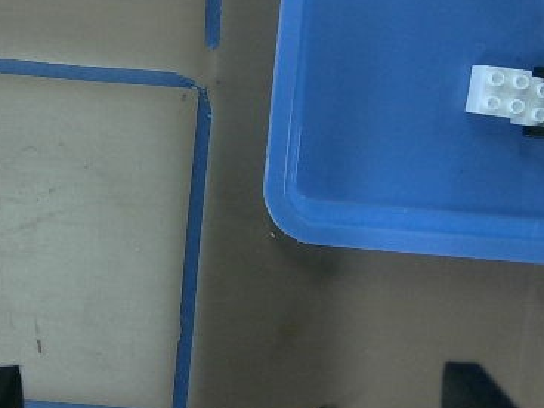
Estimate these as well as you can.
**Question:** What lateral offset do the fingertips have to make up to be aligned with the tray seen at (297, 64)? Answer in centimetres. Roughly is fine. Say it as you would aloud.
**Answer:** Right: six centimetres.

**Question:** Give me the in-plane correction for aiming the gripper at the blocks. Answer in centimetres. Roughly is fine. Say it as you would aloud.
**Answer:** Right: twenty-one centimetres, up: four centimetres.

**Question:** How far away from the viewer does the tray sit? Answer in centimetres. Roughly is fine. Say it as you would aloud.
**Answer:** Forty-four centimetres.

